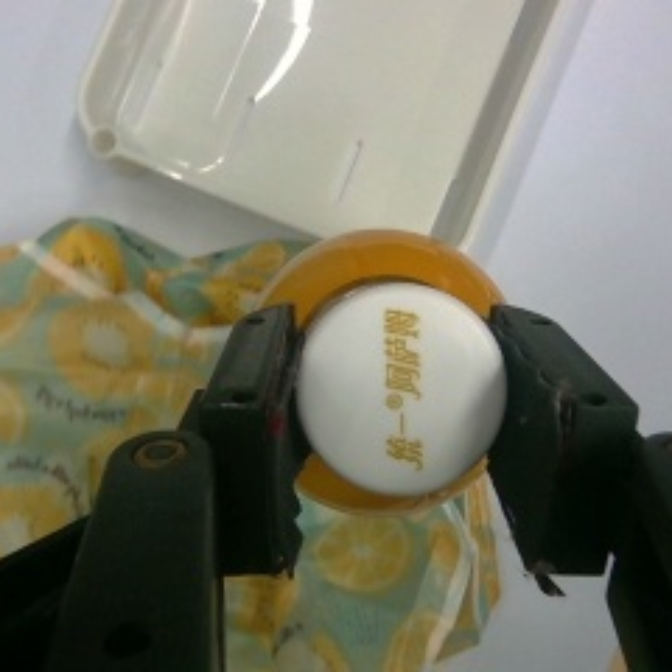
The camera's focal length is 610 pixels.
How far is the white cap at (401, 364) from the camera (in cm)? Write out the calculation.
Physical size ~ 3.2 cm
Endpoints: (401, 284), (401, 494)
Size in pixels = 494 - 284 = 210 px
Depth = focal length * physical size / size in pixels = 610 * 3.2 / 210 = 9.3 cm
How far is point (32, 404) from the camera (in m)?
0.243
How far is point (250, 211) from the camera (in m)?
0.330
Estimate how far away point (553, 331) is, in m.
0.096
